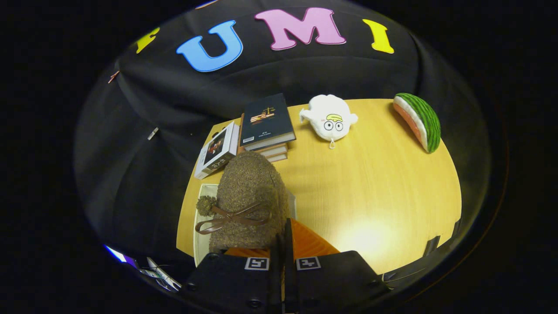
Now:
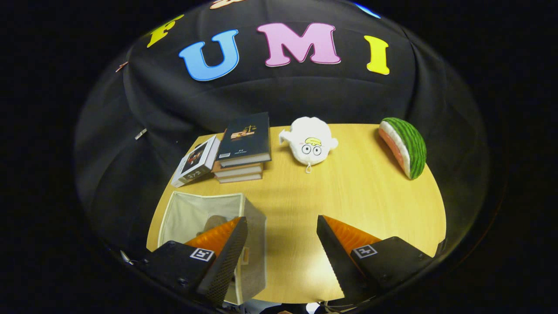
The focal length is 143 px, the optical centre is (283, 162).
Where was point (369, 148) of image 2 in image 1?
[386, 122]
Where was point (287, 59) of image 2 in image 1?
[293, 42]
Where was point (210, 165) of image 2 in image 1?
[234, 152]
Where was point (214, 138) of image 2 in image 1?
[232, 125]
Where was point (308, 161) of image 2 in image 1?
[331, 137]
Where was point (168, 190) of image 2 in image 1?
[193, 183]
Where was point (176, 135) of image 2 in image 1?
[190, 128]
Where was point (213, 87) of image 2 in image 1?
[220, 76]
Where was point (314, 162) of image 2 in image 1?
[337, 137]
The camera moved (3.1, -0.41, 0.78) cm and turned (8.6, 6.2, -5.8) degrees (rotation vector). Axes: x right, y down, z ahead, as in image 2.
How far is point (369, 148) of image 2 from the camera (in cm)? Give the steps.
In image 1: (386, 122)
Lens distortion: too large to triangulate
Estimated depth ≈ 49.8 cm
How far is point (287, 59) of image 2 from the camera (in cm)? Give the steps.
In image 1: (293, 42)
Lens distortion: too large to triangulate
Estimated depth ≈ 47.7 cm
